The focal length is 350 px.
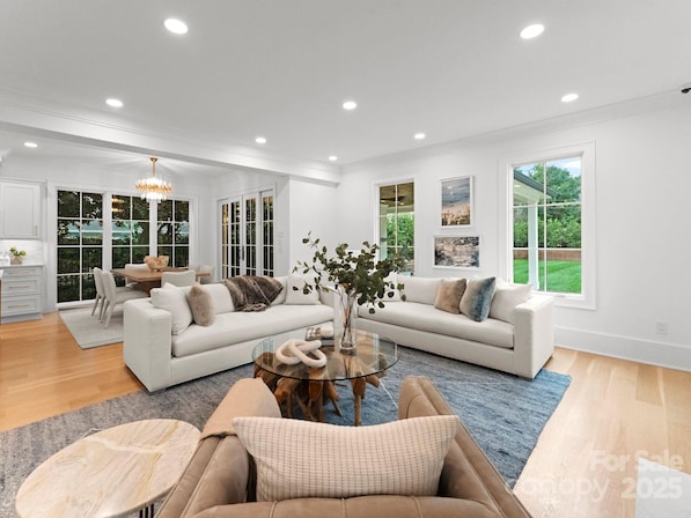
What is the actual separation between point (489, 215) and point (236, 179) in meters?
4.87

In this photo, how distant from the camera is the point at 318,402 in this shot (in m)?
2.16

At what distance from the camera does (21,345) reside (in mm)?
4017

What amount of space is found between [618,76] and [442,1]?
1.99m

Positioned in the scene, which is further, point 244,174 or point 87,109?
point 244,174

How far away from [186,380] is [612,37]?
4.09 metres

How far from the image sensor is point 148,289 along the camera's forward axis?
5.18 metres

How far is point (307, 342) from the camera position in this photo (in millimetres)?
2411

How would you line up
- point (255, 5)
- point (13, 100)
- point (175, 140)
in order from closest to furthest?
point (255, 5) → point (13, 100) → point (175, 140)

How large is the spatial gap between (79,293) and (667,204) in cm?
841

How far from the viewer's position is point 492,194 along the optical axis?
4.57 m

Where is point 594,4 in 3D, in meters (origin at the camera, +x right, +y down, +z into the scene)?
(1.46, -1.50, 2.10)

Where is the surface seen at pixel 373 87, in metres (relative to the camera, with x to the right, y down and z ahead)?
(0.25, -1.55, 3.19)

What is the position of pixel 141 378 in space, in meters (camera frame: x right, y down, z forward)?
(-1.67, 0.98, 2.87)

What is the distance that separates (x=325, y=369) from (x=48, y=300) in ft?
20.1

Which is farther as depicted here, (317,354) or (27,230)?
(27,230)

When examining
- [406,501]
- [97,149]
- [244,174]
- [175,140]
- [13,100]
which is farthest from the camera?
[244,174]

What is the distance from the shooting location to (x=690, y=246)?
3.33 metres

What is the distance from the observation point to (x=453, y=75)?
2991mm

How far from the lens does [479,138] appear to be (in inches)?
182

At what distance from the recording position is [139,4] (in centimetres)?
207

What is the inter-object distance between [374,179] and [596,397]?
13.8 feet

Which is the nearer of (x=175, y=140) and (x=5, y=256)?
(x=175, y=140)
